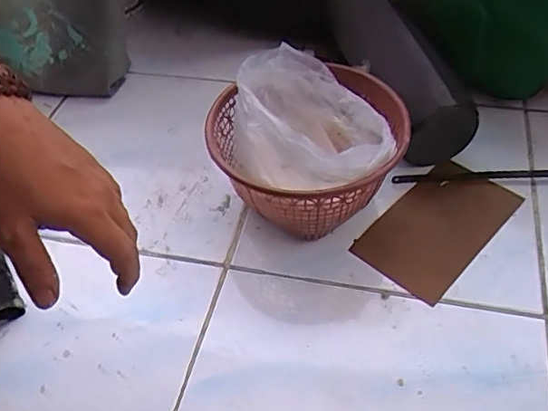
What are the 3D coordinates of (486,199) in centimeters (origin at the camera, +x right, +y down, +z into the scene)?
(24.0, -0.7, 61.5)

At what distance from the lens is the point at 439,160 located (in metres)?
0.658

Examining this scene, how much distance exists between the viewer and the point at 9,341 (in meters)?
0.512

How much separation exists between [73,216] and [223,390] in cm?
21.9

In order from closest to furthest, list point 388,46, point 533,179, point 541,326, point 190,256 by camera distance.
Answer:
1. point 541,326
2. point 190,256
3. point 533,179
4. point 388,46

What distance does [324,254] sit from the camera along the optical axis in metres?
0.561

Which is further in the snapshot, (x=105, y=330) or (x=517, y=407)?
(x=105, y=330)

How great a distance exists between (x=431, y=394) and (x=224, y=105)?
1.136ft

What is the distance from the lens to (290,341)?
49.9 cm

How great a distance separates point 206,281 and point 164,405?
0.129 metres

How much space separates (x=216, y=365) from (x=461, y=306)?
0.235 metres

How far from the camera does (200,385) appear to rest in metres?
0.469

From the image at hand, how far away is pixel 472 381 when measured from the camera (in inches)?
18.13

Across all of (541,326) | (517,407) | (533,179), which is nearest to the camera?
(517,407)

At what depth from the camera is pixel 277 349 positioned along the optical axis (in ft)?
1.620

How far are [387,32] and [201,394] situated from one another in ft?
1.715

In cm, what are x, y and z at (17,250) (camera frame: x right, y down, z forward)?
(-15.2, 2.7, 32.4)

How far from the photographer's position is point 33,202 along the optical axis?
1.022ft

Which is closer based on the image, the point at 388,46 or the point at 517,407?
the point at 517,407

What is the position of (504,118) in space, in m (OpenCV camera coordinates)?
(0.303, -0.115, 0.721)

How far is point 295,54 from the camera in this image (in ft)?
1.965

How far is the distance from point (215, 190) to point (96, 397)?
0.258m

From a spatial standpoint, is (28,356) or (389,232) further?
(389,232)
